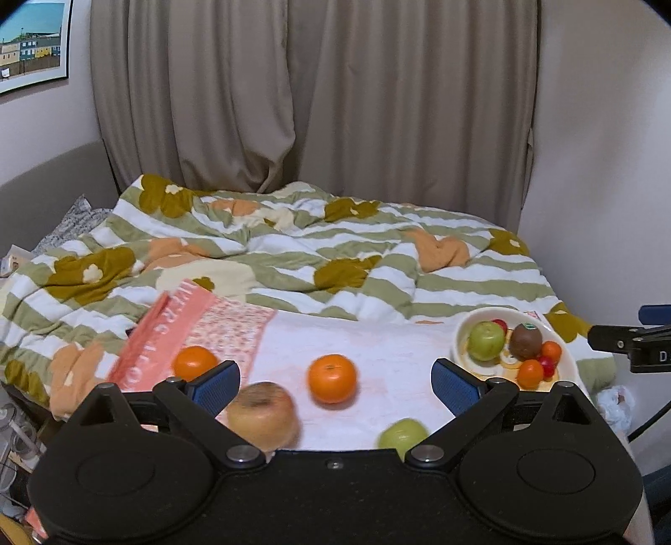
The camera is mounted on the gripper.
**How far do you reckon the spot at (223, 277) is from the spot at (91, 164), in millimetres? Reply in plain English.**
Straight-line distance, the spot at (223, 277) to the spot at (91, 164): 1131 mm.

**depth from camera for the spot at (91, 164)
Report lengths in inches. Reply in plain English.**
In camera coordinates, the spot at (91, 164) has a depth of 43.5 in.

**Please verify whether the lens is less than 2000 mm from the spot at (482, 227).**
yes

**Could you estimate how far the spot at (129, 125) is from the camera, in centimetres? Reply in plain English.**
Along the camera's viewing axis, the spot at (129, 125) is 117.8 cm out.

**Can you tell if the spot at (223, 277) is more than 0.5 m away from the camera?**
yes

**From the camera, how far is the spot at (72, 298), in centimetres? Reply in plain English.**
The camera sees the spot at (72, 298) at a depth of 69.7 cm.

